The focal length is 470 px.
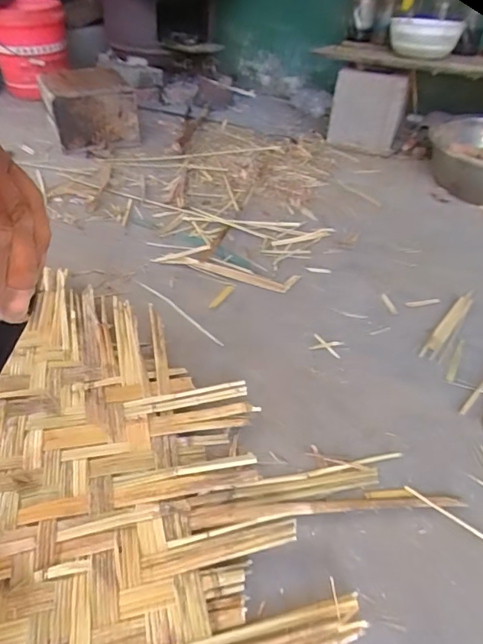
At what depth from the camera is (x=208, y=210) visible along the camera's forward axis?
1058 mm

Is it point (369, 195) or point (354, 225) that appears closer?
point (354, 225)

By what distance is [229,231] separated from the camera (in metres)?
0.975

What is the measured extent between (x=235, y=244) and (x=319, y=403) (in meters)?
0.426

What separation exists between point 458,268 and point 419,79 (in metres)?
0.688

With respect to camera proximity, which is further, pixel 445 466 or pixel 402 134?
pixel 402 134

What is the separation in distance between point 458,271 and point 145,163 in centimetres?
82.8

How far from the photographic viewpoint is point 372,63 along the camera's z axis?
1.267m

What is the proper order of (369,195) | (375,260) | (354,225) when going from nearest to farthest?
(375,260) < (354,225) < (369,195)

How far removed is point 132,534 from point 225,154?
40.70 inches

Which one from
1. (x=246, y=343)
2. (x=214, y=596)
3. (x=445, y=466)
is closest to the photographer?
(x=214, y=596)

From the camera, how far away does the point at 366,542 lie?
493mm

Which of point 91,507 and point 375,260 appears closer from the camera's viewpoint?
point 91,507

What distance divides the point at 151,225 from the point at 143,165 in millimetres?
320

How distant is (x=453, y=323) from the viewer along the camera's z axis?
0.761 metres

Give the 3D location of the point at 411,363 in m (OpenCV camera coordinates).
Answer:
(0.253, 0.062, 0.704)

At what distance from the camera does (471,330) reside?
0.748 meters

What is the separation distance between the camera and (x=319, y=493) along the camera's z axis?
1.747 ft

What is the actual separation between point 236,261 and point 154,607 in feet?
1.998

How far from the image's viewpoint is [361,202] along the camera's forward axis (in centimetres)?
111.5

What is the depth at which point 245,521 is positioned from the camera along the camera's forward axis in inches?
19.30

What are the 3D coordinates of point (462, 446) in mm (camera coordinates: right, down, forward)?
(275, 155, 587)

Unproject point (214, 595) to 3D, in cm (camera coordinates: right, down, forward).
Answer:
(-2.5, 25.6, 44.2)
